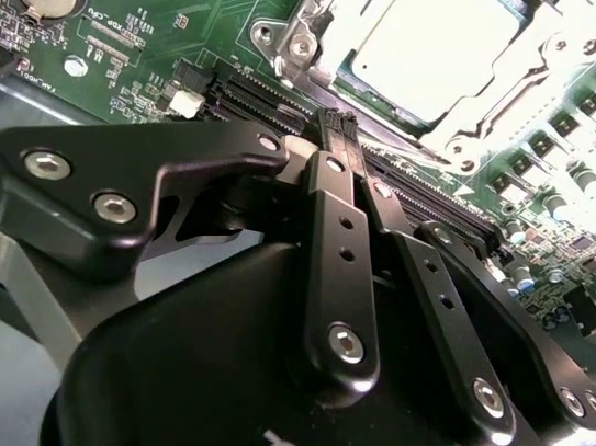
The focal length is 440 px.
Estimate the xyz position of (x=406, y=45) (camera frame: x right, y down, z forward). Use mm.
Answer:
(35, -57, 138)

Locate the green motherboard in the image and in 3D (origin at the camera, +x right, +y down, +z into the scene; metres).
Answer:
(201, 4), at (-0.031, -0.071, 0.140)

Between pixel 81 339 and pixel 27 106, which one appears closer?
pixel 81 339

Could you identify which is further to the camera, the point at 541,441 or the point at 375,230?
the point at 375,230

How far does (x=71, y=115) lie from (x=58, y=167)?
0.103 metres

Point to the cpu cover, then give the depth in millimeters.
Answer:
(449, 139), 162 millimeters

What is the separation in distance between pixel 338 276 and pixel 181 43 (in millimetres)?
108

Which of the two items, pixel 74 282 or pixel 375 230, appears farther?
pixel 375 230

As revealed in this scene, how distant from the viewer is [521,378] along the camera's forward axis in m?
0.097

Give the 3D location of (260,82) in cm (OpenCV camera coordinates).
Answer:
(-1.3, -5.1, 15.6)

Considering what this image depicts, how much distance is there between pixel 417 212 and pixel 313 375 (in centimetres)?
13.3

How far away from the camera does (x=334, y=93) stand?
15.5 centimetres

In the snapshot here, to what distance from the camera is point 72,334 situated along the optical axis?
6.6 cm

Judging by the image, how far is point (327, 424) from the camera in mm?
64

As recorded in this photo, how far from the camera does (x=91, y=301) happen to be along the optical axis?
71 mm

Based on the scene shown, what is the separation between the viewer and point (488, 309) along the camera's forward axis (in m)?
0.110

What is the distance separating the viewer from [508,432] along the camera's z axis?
0.071 m

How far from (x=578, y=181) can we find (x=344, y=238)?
0.131 metres

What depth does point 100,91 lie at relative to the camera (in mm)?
161
